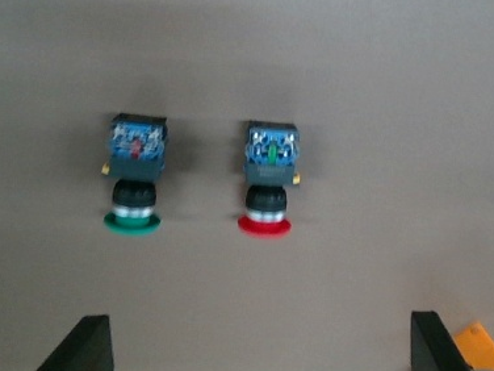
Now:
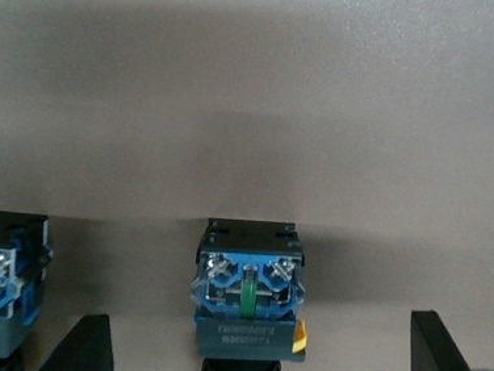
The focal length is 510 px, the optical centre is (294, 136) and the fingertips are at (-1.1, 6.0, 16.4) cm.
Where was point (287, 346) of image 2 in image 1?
[290, 180]
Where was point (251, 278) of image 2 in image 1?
[274, 144]
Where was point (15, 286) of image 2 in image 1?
[161, 146]
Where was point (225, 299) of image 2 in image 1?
[261, 155]
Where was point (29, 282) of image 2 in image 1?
[164, 146]
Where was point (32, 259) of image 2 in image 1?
[164, 136]
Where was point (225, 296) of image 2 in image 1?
[261, 153]
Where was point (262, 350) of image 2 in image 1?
[278, 181]
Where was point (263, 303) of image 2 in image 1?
[279, 157]
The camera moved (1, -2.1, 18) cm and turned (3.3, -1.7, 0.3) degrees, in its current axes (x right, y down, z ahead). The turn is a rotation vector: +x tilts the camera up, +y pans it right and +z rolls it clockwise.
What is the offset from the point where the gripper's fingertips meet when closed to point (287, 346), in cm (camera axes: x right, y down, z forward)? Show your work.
Same point in image 1: (290, 180)
Lens distortion: small
With the camera's turn undone = (290, 180) rotated by (-3.3, 1.7, -0.3) degrees = (305, 210)
Shift in y = 210 - 346 = -136 px
Pixels from centre = 210 - 136 = 74 px
Depth = (focal length * move down - pixels from centre * move ahead) / shift = (510 * (-2.1) - 74 * 18) / (-136) = (-1071 - 1332) / (-136) = -2403 / (-136) = 17.7 cm
Right of the camera = (x - centre x) * depth / focal length = (287 - 294) * 17.7 / 510 = -0.2 cm
Down from the camera = (y - centre y) * depth / focal length = (346 - 136) * 17.7 / 510 = 7.3 cm
Offset = (right, down, depth) - fingertips = (-0.2, 7.3, 17.7) - (-1.1, 6.0, 16.4) = (0.9, 1.3, 1.3) cm
Would closing now pinch that exact spot? maybe
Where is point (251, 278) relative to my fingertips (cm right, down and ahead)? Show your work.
Same point in image 1: (274, 144)
Lens distortion: small
With the camera's turn undone = (274, 144) rotated by (-3.3, 1.7, -0.3) degrees = (289, 173)
Shift in y = 173 - 278 = -105 px
Pixels from centre = 173 - 136 = 37 px
Depth = (focal length * move down - pixels from centre * move ahead) / shift = (510 * (-2.1) - 37 * 18) / (-105) = (-1071 - 666) / (-105) = -1737 / (-105) = 16.5 cm
Right of the camera = (x - centre x) * depth / focal length = (251 - 294) * 16.5 / 510 = -1.4 cm
Down from the camera = (y - centre y) * depth / focal length = (278 - 136) * 16.5 / 510 = 4.6 cm
Offset = (right, down, depth) - fingertips = (-1.4, 4.6, 16.5) - (-1.1, 6.0, 16.4) = (-0.3, -1.4, 0.1) cm
Would closing now pinch that exact spot? maybe
